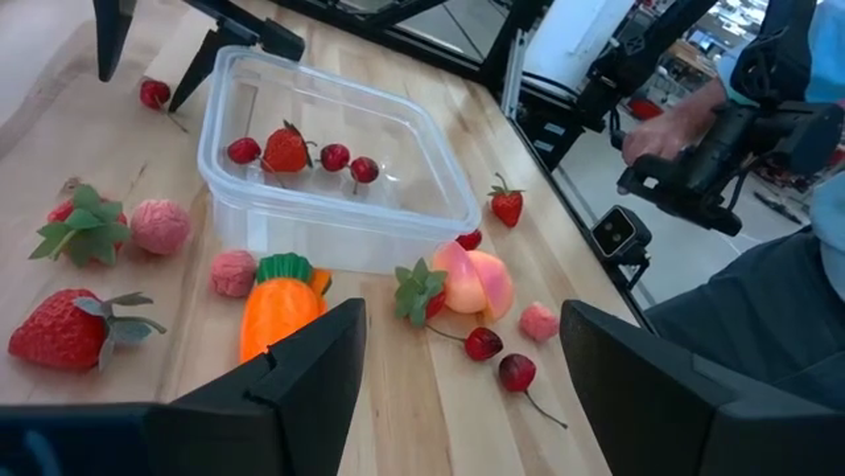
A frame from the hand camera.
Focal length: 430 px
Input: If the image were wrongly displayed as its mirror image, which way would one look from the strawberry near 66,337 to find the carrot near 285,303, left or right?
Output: left
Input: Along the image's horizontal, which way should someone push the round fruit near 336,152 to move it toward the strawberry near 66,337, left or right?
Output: left
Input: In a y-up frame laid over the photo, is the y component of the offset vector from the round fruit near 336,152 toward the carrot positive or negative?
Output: negative
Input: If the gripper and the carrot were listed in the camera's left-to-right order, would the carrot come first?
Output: yes
